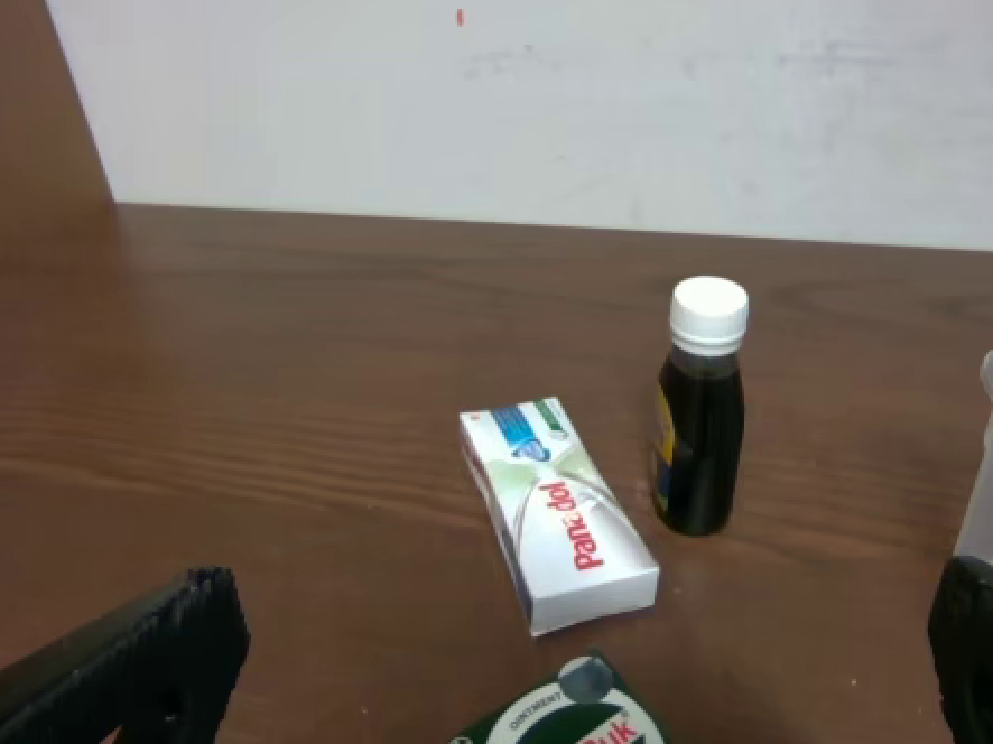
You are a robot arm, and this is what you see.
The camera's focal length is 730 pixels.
Input: In a left-right mirrored copy of this photo, which side shows the white cap @ column 711, row 299, right or left?
Output: Left.
Input: Which way should a virtual pan shift the view, right or left, so that the white cap @ column 711, row 299 drifts toward the centre?
Output: Right.
